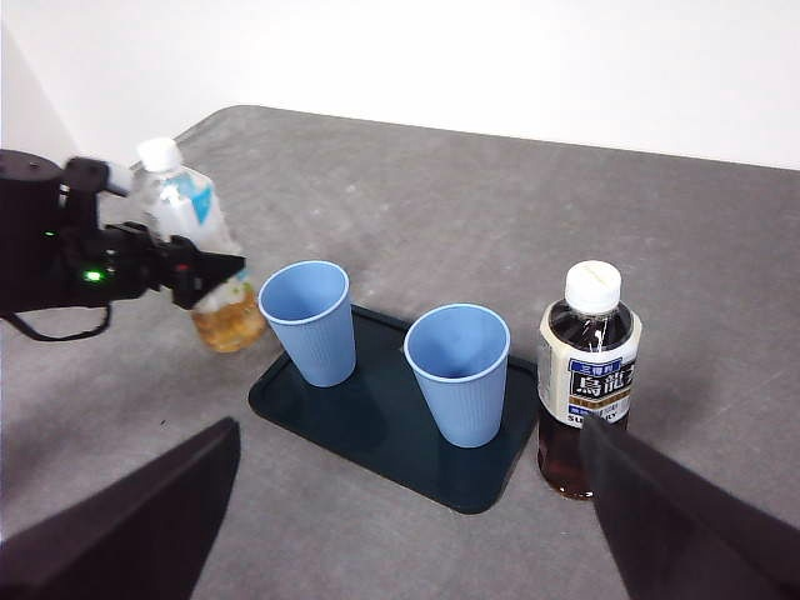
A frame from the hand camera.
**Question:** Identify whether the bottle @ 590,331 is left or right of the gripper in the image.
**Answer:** Right

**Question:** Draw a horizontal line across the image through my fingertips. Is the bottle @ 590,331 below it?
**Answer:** No

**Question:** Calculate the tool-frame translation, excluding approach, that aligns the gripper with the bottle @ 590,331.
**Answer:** Right by 0.108 metres, then down by 0.070 metres

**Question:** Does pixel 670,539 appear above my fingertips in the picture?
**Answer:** No

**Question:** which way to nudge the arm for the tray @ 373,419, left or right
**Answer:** Left

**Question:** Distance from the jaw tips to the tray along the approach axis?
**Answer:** ~0.342 metres

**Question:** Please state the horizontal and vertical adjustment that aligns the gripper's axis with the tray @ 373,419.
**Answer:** Left by 0.034 metres, then down by 0.222 metres

